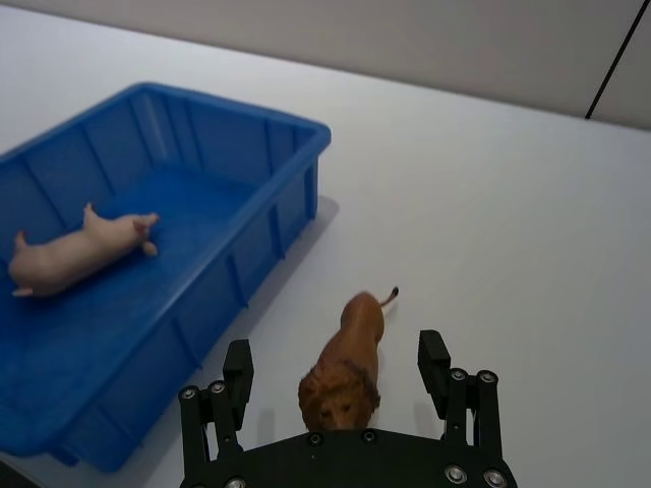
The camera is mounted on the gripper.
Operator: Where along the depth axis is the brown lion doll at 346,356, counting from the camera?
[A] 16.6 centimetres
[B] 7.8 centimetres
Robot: [A]
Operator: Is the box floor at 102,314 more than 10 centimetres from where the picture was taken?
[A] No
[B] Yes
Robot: [B]
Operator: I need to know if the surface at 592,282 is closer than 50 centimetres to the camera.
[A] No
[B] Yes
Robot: [B]
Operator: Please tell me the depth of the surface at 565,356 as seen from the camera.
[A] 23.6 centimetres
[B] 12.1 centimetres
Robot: [A]
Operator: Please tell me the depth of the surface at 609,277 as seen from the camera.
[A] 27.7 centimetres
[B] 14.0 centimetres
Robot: [A]
